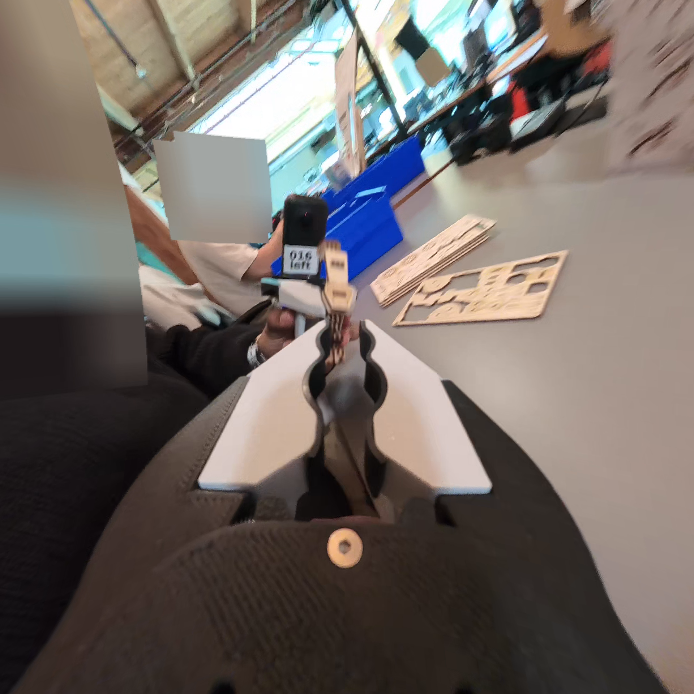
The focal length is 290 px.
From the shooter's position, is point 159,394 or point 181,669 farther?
point 159,394

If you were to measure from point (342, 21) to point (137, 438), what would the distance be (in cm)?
702.0

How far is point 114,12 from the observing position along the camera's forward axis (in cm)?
316.8

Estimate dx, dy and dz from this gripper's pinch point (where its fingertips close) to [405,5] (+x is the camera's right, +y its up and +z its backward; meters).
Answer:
(0.974, 5.688, -4.706)

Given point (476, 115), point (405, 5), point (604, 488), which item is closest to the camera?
point (604, 488)

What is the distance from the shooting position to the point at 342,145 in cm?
133.2

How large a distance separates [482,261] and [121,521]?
39.1 cm

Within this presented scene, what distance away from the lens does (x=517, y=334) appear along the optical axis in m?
0.243

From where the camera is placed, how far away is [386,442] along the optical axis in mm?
73

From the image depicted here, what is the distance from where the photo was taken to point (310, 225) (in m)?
0.305

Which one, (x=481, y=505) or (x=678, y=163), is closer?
(x=481, y=505)

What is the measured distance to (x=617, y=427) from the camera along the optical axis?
156 millimetres

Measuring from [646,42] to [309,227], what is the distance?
0.336 meters

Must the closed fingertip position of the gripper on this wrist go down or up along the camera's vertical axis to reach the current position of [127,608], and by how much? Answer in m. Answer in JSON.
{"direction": "down", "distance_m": 0.053}

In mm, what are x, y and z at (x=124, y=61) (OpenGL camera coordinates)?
(-2880, 3705, -3775)

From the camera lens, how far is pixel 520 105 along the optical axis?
2.391m

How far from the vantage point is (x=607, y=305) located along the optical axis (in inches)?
8.37

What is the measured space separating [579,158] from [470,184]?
0.223 metres

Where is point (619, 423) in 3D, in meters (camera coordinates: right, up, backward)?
(0.147, -0.041, -0.157)

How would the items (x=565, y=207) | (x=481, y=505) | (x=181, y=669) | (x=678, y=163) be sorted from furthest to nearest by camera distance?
1. (x=565, y=207)
2. (x=678, y=163)
3. (x=481, y=505)
4. (x=181, y=669)

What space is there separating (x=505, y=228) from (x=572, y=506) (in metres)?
0.349

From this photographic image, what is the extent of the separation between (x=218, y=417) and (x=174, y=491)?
0.021 m

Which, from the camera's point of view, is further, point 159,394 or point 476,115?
point 476,115

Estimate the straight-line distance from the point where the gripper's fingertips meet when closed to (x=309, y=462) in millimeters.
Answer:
94

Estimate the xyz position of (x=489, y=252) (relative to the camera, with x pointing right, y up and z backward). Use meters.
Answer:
(0.177, 0.117, -0.361)

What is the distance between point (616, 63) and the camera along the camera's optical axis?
0.912 feet

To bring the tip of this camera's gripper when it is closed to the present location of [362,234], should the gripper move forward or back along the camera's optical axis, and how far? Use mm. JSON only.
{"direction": "forward", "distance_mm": 411}
